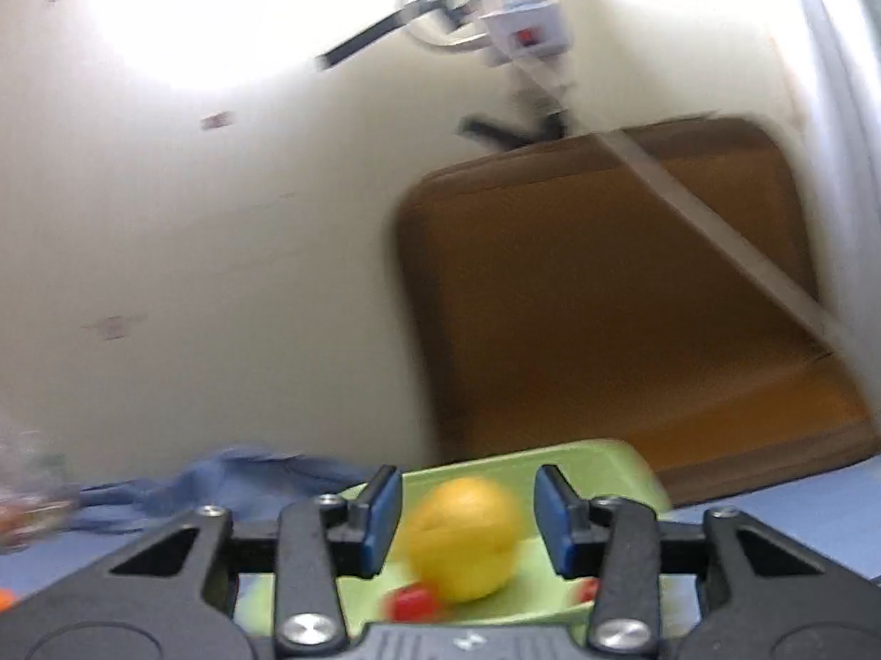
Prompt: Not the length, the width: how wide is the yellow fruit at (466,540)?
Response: 6.3 cm

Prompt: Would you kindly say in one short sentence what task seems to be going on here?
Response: A gripper seems to be picking up or placing round, fruit-like items at a green container.

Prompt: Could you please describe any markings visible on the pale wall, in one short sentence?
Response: The wall has a few small, dark reddish-brown marks on it.

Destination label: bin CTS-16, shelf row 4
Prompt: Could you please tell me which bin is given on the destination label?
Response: Bin CTS-16

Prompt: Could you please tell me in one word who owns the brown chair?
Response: Unknown

